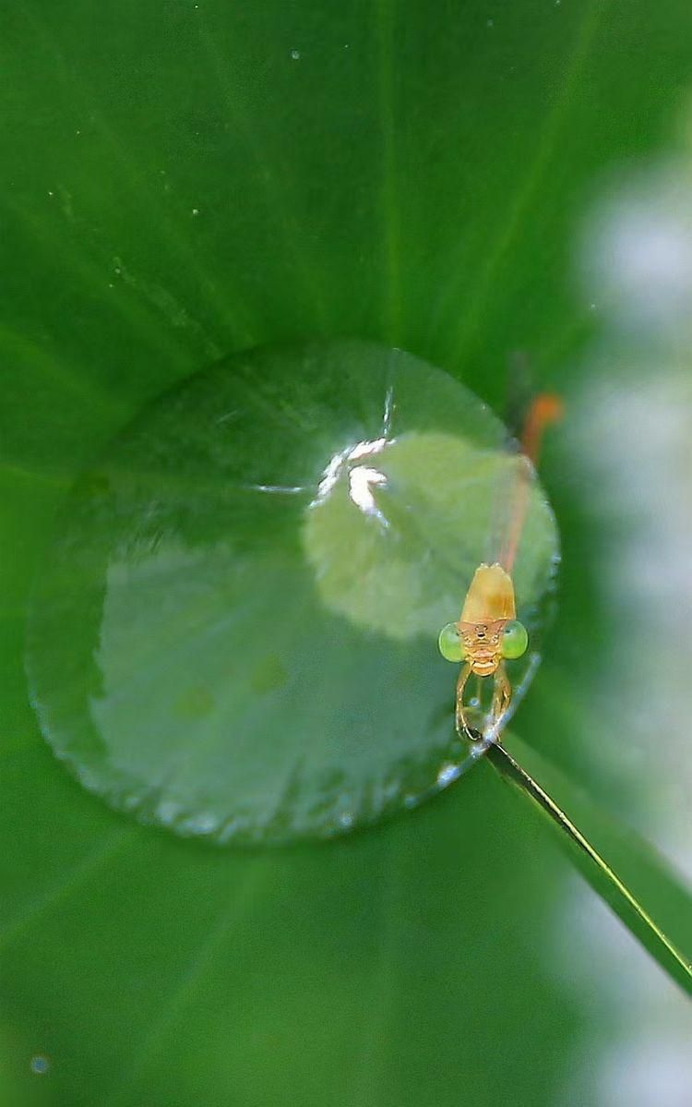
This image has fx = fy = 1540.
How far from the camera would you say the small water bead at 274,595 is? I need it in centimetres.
about 7.3 centimetres
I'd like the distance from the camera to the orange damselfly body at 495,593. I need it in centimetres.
about 7.0 centimetres
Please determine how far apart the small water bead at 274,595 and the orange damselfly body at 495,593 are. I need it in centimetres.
about 1.1 centimetres
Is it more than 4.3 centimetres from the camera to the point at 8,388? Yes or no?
yes
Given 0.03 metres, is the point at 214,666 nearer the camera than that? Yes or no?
no
